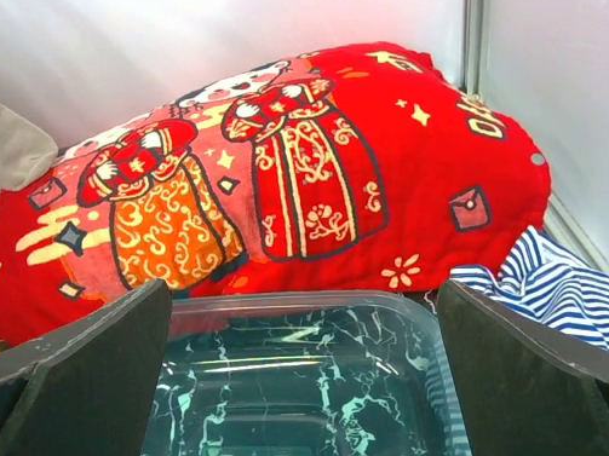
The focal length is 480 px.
1. Estimate how far the surface at [250, 61] lies from the surface at [125, 162] in the physical scene. Give it in cm. Leave out the unit.
28.7
2. Next: the surface at [349, 405] or the surface at [303, 1], which is closer to the camera?
surface at [349, 405]
3. Between the surface at [529, 352] and the surface at [425, 309], what's the distance in cm? Leave out the unit.
41.6
4. Which one is closer up, the surface at [529, 352] or the surface at [125, 162]?
surface at [529, 352]
5. Estimate the distance from the camera to the surface at [425, 309]. Give it in cm. Leave out the unit.
49.1
6. Could you work out the distance between the surface at [303, 1] and the surface at [442, 315] in cm? Leave out the unit.
61.0
